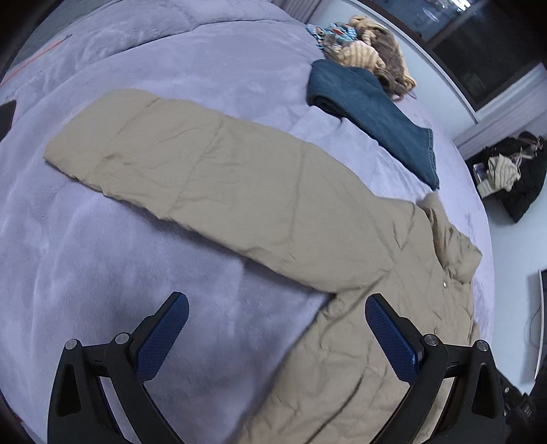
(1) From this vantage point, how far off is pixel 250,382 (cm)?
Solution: 16.2 centimetres, roughly.
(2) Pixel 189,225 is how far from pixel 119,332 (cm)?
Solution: 11.5 centimetres or so.
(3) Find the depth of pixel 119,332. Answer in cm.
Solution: About 12.8 centimetres.
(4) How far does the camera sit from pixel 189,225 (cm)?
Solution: Around 15.0 centimetres.
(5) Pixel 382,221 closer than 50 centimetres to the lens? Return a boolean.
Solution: true
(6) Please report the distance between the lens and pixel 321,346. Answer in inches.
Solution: Approximately 7.3 inches.
